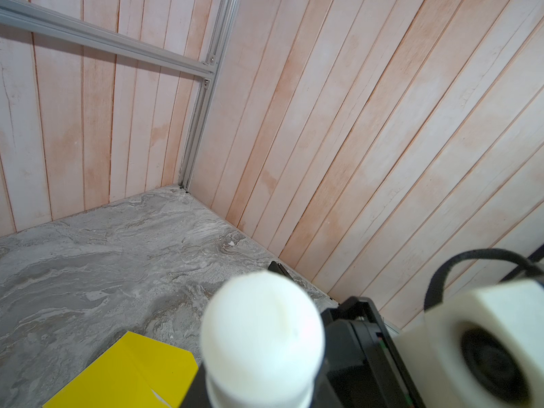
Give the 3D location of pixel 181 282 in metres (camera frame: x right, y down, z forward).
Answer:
(-0.212, 0.170, 0.515)

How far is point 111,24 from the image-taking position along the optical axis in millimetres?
444

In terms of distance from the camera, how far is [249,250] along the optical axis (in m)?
0.71

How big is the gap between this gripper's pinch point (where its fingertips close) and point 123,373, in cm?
39.0

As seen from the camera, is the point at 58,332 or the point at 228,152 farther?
the point at 228,152

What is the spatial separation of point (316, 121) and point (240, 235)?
39.9cm

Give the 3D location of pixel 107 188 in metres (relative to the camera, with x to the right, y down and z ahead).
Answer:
(-0.452, -0.039, 0.600)

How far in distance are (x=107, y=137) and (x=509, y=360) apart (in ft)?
2.28

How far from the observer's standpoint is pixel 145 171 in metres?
0.69

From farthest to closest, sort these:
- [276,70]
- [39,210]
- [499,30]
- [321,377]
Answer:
[276,70], [499,30], [39,210], [321,377]

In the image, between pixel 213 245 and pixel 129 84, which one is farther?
pixel 213 245

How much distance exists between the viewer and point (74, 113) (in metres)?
0.46

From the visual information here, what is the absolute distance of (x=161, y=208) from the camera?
26.93 inches

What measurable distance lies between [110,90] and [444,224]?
86.7 centimetres

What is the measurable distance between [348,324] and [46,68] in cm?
58.7

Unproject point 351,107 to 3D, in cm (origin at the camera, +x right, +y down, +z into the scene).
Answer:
(20.7, -23.8, 62.7)

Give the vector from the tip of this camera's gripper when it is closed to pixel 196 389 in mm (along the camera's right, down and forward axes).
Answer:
(-15, -3, -29)

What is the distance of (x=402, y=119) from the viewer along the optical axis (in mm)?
595

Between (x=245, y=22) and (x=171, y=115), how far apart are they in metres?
0.33

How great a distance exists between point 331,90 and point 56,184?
0.70 meters

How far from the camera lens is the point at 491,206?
0.57 meters

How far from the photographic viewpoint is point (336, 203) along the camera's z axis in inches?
27.80

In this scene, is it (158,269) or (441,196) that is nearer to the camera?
(158,269)

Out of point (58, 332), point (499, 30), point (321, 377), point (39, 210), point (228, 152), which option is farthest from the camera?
point (228, 152)

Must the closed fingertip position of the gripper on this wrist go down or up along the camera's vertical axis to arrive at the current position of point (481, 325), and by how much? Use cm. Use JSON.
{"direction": "up", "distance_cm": 1.7}

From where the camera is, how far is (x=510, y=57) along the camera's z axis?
0.50 m

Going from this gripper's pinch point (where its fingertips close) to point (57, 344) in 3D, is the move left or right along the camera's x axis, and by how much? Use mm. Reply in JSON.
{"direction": "left", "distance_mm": 329}
